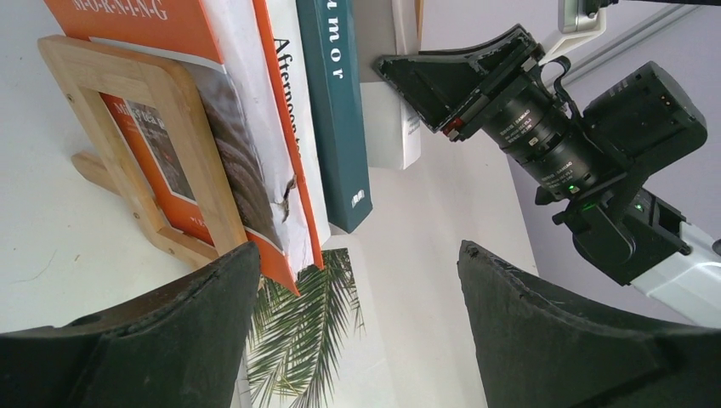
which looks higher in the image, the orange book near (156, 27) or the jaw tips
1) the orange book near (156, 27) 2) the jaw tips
1
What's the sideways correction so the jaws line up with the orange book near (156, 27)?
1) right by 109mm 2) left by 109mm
2
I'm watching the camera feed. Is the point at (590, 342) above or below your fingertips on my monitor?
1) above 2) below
2
